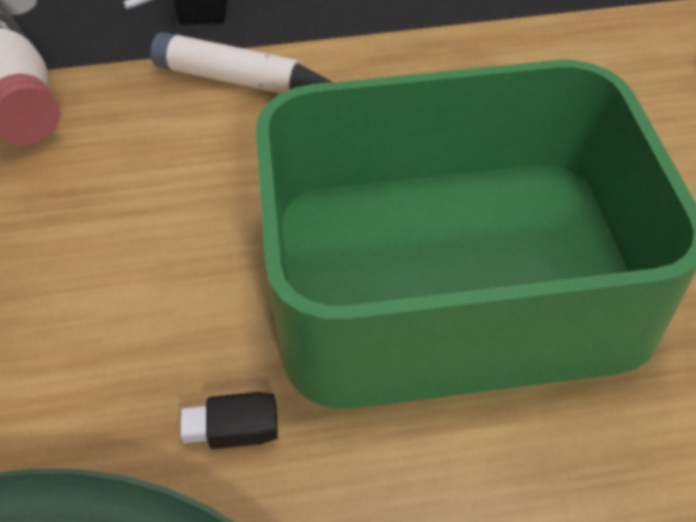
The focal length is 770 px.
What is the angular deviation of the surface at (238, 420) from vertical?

around 88°

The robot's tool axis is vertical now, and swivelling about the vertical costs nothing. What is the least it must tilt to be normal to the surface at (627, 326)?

around 90°

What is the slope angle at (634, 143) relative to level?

around 90°

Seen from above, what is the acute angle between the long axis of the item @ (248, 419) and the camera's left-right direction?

around 6°

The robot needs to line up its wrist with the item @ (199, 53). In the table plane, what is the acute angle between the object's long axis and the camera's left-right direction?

around 20°

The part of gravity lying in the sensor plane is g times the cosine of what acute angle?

around 51°

